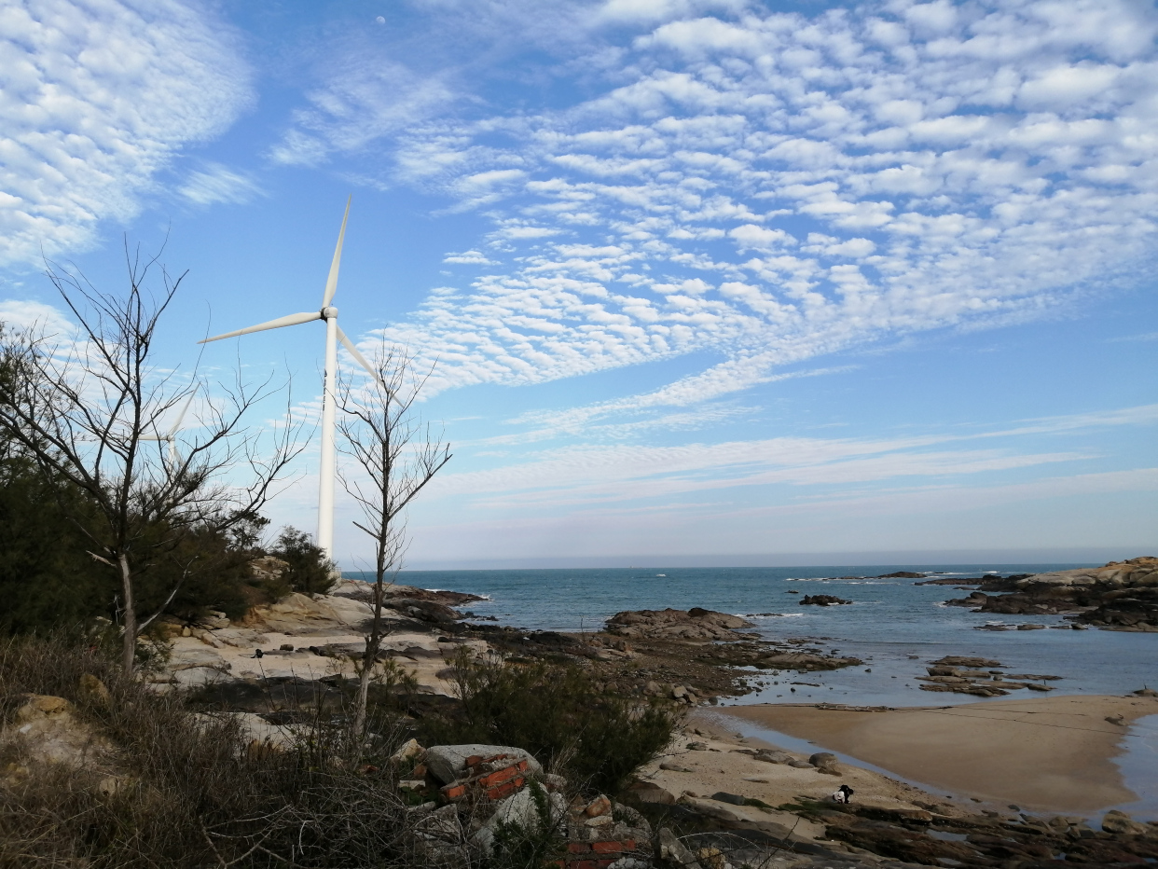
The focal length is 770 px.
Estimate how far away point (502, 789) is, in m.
6.801
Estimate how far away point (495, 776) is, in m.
6.938
